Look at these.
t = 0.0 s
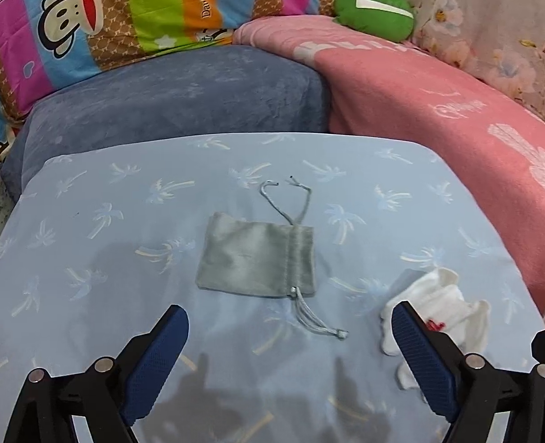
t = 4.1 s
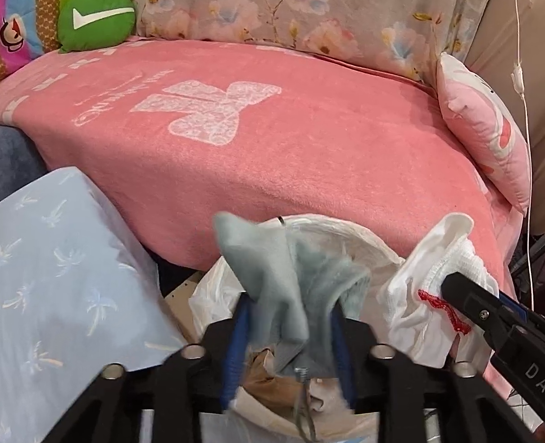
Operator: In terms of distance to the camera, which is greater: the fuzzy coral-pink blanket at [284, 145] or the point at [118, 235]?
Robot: fuzzy coral-pink blanket at [284, 145]
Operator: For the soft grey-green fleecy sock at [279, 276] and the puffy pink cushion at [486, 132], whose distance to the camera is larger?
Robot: puffy pink cushion
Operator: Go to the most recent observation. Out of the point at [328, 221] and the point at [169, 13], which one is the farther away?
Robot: point at [169, 13]
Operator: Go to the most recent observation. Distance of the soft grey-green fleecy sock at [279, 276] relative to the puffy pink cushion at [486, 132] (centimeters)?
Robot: 59.4
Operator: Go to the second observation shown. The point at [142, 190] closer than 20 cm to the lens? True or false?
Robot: false
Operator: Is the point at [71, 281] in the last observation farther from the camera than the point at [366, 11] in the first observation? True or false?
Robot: false
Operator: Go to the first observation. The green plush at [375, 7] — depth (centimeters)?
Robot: 79.7
